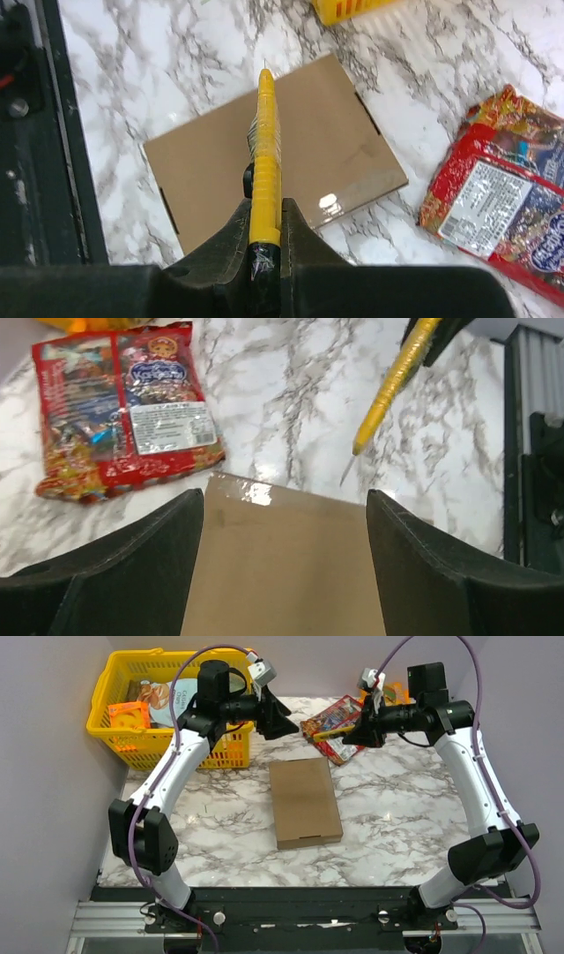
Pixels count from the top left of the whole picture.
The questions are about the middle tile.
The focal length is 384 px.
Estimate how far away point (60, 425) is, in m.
0.45
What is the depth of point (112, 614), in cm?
7.9
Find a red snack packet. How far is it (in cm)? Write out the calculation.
Location: (123, 406)
Endpoints: (41, 429), (201, 387)
Size in pixels = sqrt((201 - 41)^2 + (429 - 387)^2) = 165 px
Physical size ≈ 19.8 cm
Distance = focal length * physical size / size in pixels = 384 * 19.8 / 165 = 46.1 cm
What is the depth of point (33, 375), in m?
0.52
